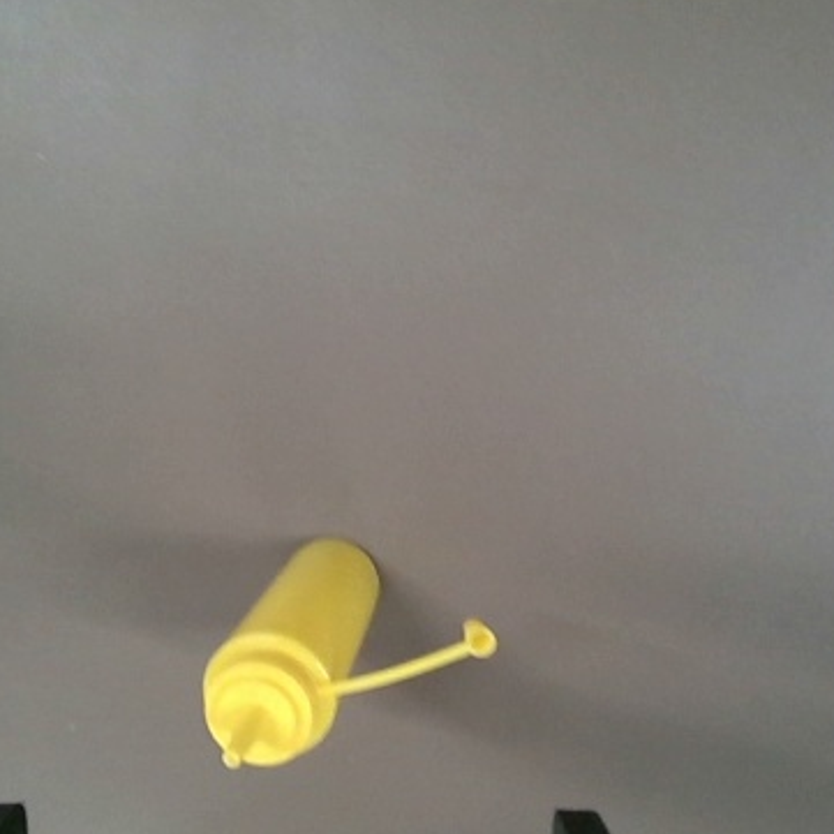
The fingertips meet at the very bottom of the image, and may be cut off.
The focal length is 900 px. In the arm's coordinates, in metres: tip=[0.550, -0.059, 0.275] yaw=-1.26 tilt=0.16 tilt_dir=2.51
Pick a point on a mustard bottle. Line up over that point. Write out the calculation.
Mustard bottle: at (285, 673)
Spot straight below the gripper: (404, 509)
Gap right in the picture ≈ -0.030 m
Gap up in the picture ≈ -0.025 m
Picture right, in the arm's axes = (cos(yaw), sin(yaw)) = (cos(-1.26), sin(-1.26)) = (0.306, -0.952)
Picture up, in the arm's axes = (-sin(yaw), cos(yaw)) = (0.952, 0.306)
Move = gap right × picture right + gap up × picture up = -0.030 × (0.306, -0.952) + (-0.025) × (0.952, 0.306) = (-0.033, 0.021) m
Target = tip + move = (0.550, -0.059) + (-0.033, 0.021) = (0.517, -0.038) m
Distance to move = √((-0.033)² + 0.021²) = 0.039 m
Lined up before the move (within 0.02 m)? 0.039 ≥ 0.02, so no
